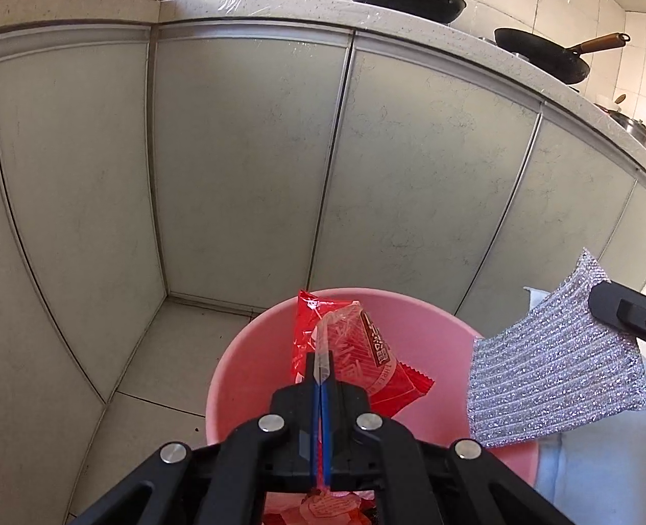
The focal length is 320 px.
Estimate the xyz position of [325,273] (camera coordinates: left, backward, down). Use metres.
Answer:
(-0.005, -0.729, 0.025)

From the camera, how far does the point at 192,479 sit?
5.9 centimetres

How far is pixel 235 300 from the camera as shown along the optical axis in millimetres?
791

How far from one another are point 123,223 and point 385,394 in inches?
23.12

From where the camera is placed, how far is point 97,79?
1.089 feet

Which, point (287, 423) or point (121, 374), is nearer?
point (287, 423)

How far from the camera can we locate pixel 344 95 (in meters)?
0.504

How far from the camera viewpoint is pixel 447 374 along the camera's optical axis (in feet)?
0.825

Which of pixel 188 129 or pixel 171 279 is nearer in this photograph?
pixel 188 129

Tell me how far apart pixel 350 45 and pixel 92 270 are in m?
0.591

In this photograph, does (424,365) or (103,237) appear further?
(103,237)

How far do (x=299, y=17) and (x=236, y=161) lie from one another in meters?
0.305

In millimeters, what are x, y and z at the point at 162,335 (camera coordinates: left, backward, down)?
(407, -708, 179)

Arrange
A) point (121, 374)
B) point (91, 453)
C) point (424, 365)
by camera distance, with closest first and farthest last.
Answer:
point (424, 365)
point (91, 453)
point (121, 374)

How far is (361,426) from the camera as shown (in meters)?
0.075

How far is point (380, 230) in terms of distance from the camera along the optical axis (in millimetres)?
657

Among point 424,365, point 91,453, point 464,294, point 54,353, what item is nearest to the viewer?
point 424,365

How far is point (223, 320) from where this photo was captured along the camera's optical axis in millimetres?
791

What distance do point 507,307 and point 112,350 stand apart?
0.982 metres

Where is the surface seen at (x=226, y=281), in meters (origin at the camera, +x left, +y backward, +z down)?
(0.240, -0.758, 0.045)

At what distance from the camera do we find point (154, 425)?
0.519 meters

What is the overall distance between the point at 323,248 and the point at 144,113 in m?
0.485

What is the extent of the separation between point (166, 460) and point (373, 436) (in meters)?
0.053
